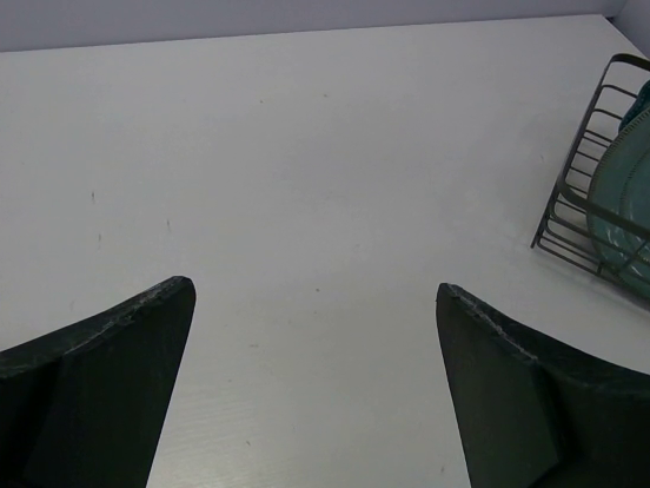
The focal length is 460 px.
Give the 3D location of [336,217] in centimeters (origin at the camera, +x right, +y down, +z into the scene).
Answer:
(1.2, -2.7, 47.4)

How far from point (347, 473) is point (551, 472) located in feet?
0.995

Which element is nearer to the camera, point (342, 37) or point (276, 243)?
point (276, 243)

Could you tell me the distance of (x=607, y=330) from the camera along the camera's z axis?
0.425 metres

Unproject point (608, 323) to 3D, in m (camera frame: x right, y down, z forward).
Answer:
(0.267, 0.075, 0.430)

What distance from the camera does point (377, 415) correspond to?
36.7 centimetres

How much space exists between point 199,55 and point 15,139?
24.2cm

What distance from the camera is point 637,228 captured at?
36.0 centimetres

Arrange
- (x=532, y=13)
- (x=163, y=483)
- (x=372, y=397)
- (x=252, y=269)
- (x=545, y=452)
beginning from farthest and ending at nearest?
(x=532, y=13) > (x=252, y=269) > (x=372, y=397) > (x=163, y=483) > (x=545, y=452)

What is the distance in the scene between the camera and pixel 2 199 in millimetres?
455

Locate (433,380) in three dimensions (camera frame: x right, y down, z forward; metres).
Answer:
(0.091, 0.114, 0.386)

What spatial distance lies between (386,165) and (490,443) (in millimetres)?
445

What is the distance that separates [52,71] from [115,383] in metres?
0.604

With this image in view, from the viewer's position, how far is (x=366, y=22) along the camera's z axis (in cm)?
67.7

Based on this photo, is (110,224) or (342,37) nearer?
(110,224)

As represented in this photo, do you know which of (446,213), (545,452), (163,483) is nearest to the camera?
(545,452)

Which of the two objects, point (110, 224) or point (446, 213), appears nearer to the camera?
point (110, 224)

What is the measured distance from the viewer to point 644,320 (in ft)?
1.425

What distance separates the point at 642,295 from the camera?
1.426 ft

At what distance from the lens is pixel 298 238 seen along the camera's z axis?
0.457 metres

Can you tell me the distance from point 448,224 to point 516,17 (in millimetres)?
462

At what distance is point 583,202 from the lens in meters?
0.372

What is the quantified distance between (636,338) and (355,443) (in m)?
0.283
